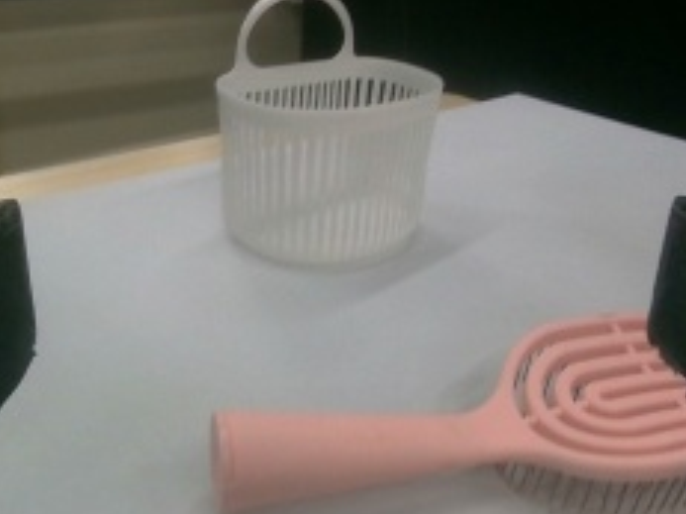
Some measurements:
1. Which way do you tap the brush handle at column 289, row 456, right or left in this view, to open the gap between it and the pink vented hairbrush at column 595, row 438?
Left.
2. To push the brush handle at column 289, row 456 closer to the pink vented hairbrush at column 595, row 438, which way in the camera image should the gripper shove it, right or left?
Right.
